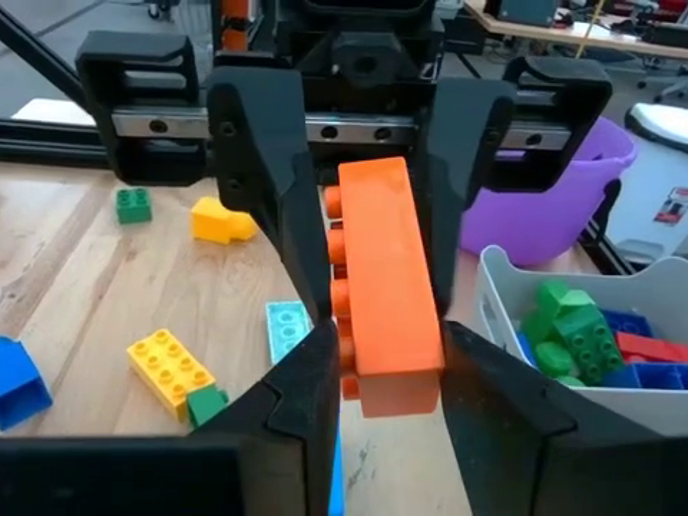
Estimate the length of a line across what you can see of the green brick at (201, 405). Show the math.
Actual size ~ 2.4 cm
Edge pixels: (189, 412), (225, 394)
Size in pixels = sqrt((225 - 189)**2 + (412 - 394)**2) = 40 px
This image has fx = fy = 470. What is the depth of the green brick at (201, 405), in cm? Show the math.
Depth = focal length * actual size / size in pixels = 470 * 2.4 / 40 = 28.2 cm
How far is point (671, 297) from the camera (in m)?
0.390
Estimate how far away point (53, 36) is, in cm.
298.5
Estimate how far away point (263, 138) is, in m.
0.143
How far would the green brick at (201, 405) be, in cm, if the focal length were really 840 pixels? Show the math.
Depth = focal length * actual size / size in pixels = 840 * 2.4 / 40 = 50.4 cm
